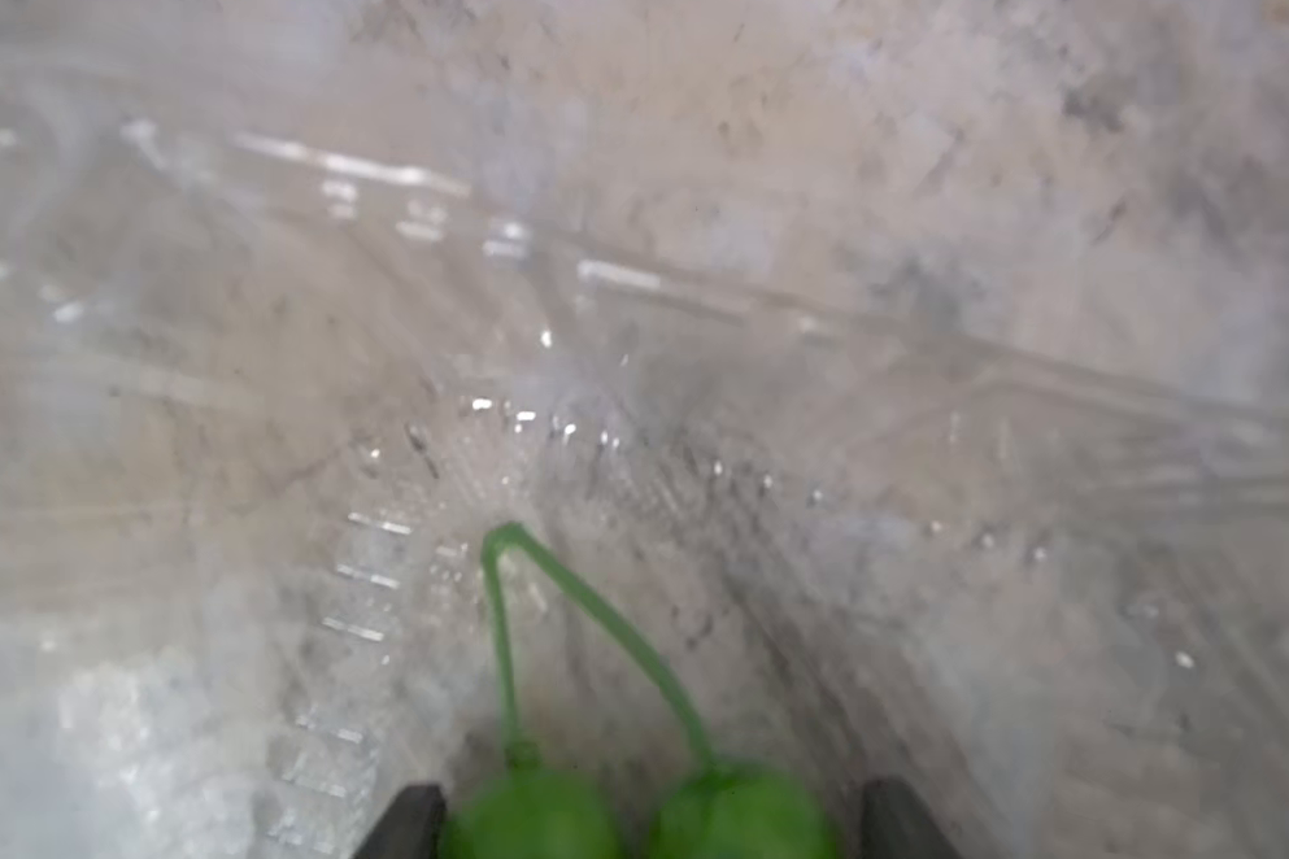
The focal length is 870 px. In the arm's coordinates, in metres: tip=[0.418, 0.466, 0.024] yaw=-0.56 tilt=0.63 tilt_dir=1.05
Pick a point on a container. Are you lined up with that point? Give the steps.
Container: pixel (378, 254)
Going straight down, the gripper lands at: (655, 849)
Offset right in the image ≈ -0.035 m
Offset up in the image ≈ 0.063 m
Image right, in the arm's axes = (cos(yaw), sin(yaw)) = (cos(-0.56), sin(-0.56)) = (0.847, -0.531)
Image up, in the arm's axes = (-sin(yaw), cos(yaw)) = (0.531, 0.847)
Move = offset right * image right + offset up * image up = -0.035 * (0.847, -0.531) + 0.063 * (0.531, 0.847) = (0.004, 0.072) m
Target = tip + move = (0.418, 0.466) + (0.004, 0.072) = (0.422, 0.538) m
Length of the move = sqrt(0.004^2 + 0.072^2) = 0.072 m
Lined up (within 0.02 m)? 0.072 >= 0.02, so no
